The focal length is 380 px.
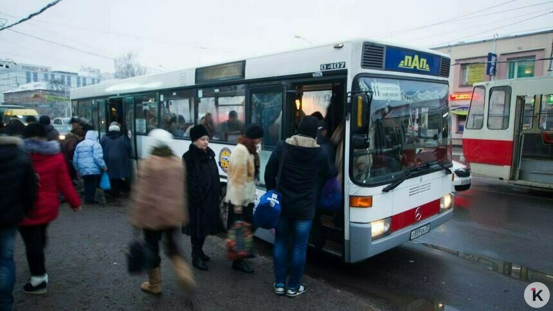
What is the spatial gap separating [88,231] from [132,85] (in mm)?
4703

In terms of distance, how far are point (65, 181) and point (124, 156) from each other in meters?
5.09

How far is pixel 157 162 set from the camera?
3658mm

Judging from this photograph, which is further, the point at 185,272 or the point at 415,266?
the point at 415,266

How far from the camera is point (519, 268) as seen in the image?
543cm

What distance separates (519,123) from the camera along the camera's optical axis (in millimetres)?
11031

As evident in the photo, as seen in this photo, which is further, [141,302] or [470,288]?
[470,288]

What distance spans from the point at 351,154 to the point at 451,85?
29.9 metres

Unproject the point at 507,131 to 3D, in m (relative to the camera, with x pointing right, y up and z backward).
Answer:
(6.80, 0.71, -11.20)

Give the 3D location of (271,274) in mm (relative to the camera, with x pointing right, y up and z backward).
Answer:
(-71, -1533, -4906)

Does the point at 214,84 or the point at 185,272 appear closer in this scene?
the point at 185,272

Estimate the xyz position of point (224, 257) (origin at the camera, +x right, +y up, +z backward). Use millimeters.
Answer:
(-739, -1464, -5422)

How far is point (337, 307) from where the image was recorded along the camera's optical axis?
13.2 feet

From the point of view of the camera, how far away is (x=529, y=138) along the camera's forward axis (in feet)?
38.2

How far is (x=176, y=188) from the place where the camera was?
3.71m

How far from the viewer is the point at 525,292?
470 centimetres

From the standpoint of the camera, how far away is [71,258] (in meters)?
5.18

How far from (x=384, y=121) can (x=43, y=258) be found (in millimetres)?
4181

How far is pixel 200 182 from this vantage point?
467cm

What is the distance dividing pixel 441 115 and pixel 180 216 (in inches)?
158

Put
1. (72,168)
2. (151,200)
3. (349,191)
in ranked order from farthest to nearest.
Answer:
(72,168) > (349,191) > (151,200)

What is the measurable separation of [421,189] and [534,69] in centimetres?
2688

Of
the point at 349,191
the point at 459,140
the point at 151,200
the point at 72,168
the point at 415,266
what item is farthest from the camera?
the point at 459,140
